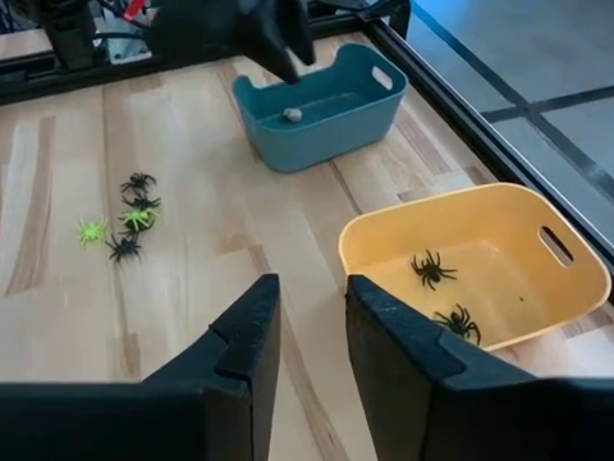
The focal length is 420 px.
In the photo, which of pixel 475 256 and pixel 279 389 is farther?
pixel 475 256

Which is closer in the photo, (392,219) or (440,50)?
(392,219)

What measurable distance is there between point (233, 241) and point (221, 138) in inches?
5.30

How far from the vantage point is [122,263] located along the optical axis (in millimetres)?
334

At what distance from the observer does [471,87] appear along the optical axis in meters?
1.908

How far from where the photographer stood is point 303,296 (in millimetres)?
318

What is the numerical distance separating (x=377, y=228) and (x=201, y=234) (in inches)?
5.91

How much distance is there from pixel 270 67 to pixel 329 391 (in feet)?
0.801

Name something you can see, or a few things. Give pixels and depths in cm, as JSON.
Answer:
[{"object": "orange tray", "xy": [489, 224], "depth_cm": 32.9}]

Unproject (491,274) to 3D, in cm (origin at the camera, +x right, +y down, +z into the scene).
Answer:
(14.0, 3.4, 32.5)

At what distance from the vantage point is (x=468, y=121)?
0.421 metres

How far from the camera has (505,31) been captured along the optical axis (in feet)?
7.292

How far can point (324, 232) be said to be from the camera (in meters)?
0.355

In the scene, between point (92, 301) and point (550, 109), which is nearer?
point (92, 301)

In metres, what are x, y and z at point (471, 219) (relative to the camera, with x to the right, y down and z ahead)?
(0.125, -0.008, 0.324)

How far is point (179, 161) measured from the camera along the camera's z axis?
408mm

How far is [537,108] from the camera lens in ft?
5.966

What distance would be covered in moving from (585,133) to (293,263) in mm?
1823
